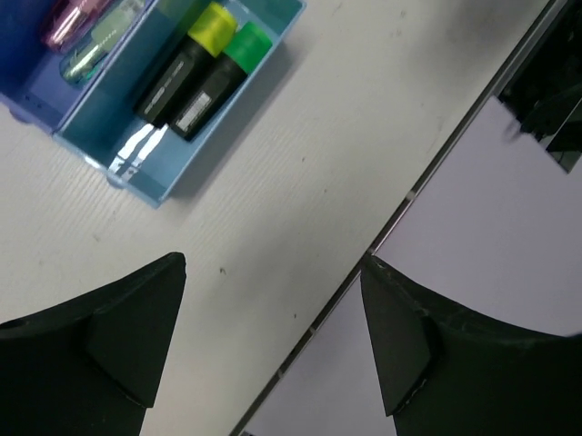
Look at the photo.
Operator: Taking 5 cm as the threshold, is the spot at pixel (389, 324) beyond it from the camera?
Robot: yes
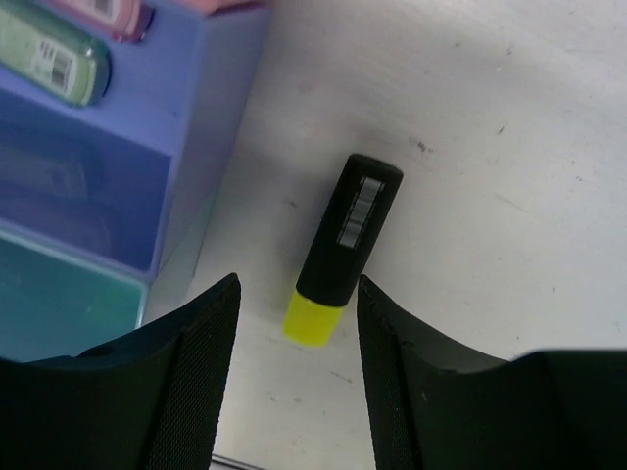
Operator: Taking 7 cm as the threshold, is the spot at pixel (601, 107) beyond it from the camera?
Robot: yes
